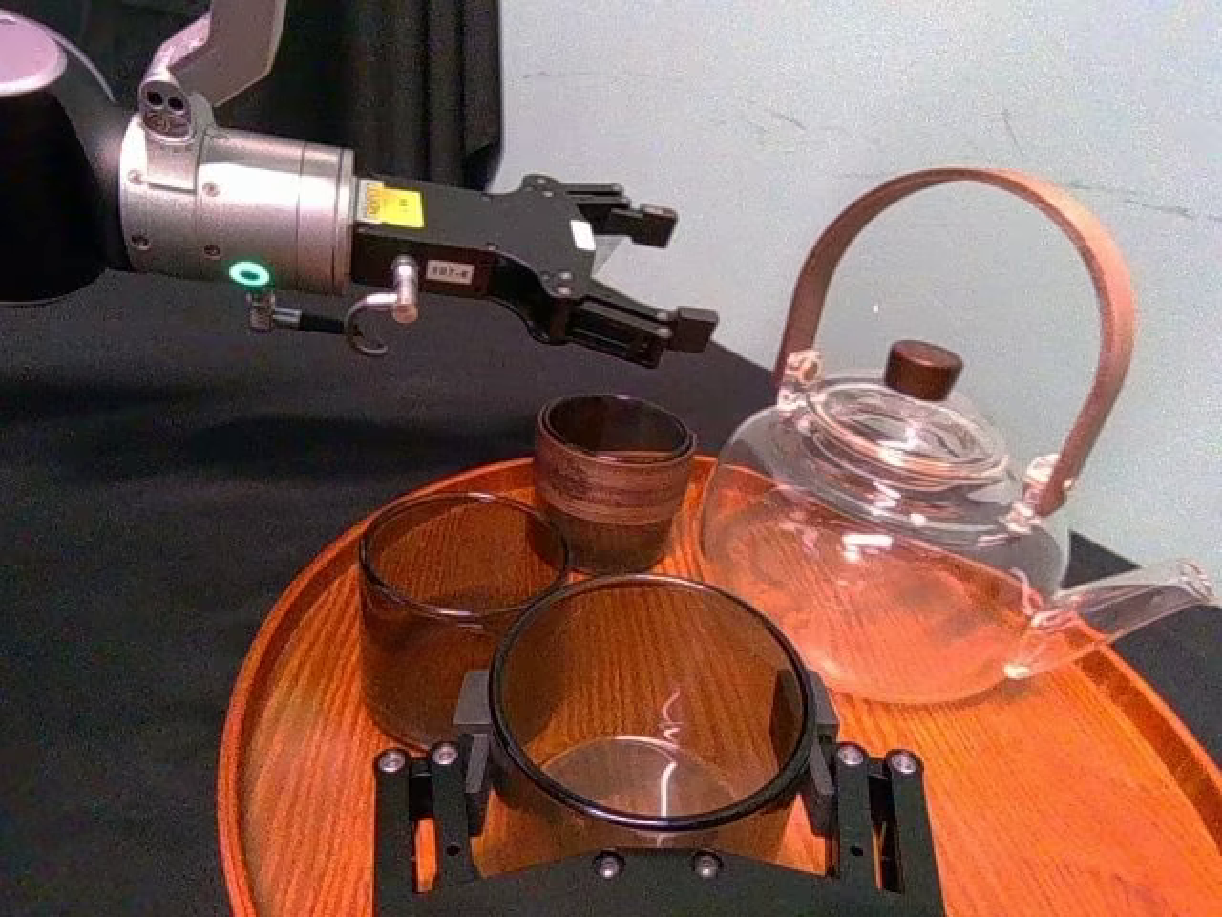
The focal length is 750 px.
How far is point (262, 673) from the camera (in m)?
0.247
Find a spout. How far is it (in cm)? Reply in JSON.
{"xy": [1089, 616], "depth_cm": 24.9}
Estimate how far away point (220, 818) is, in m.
0.193
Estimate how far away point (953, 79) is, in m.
0.465
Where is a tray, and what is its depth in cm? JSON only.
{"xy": [1075, 797], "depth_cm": 25.7}
